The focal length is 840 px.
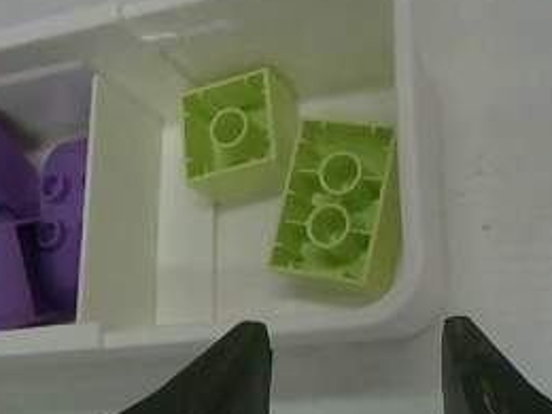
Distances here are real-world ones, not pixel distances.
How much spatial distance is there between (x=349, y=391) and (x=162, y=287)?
0.240 feet

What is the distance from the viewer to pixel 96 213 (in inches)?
10.24

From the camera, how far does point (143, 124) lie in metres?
0.29

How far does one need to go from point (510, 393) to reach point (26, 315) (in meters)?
0.19

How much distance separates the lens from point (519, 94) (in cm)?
25.1

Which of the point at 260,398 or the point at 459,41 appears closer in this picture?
the point at 260,398

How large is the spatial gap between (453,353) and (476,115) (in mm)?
146

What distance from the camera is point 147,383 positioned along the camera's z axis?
28.1 centimetres

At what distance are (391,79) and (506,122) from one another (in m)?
0.04

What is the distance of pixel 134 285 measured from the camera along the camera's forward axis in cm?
27.0

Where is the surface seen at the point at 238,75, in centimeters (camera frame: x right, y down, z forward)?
(-1.1, -4.1, 27.0)

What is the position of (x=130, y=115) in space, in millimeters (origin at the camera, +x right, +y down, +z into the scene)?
(-47, -30, 284)

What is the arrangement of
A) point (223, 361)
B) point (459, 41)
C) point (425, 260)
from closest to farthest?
point (223, 361) < point (425, 260) < point (459, 41)

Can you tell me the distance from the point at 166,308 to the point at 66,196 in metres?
0.05

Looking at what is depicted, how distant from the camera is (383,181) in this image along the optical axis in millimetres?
234

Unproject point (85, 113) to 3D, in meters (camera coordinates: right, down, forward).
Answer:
(-0.063, -0.031, 0.293)

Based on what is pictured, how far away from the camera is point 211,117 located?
27.8 cm

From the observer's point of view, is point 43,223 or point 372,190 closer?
point 372,190

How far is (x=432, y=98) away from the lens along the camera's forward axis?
252mm

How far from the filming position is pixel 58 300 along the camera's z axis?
27.6cm

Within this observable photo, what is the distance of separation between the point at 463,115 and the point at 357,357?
0.08 m

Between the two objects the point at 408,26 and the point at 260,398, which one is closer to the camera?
the point at 260,398

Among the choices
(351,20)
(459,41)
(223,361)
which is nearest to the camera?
(223,361)
